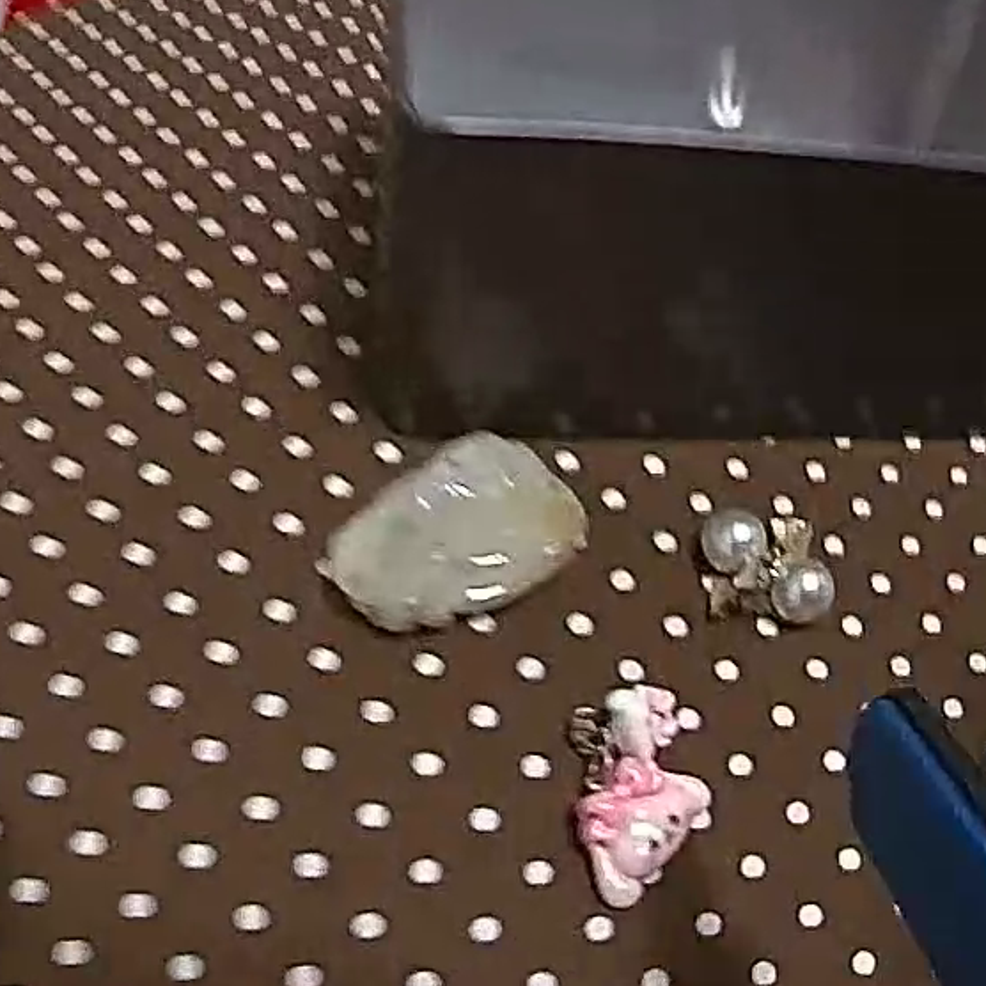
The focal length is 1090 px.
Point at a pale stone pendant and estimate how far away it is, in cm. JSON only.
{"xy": [458, 531], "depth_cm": 17.7}
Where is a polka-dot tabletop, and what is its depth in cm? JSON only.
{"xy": [100, 385], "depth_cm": 20.4}
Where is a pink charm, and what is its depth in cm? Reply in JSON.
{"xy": [641, 797], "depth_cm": 15.0}
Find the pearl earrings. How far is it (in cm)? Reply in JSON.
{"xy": [768, 566], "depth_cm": 18.1}
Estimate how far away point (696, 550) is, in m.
0.188
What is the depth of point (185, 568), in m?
0.178
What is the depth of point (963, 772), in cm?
8.8
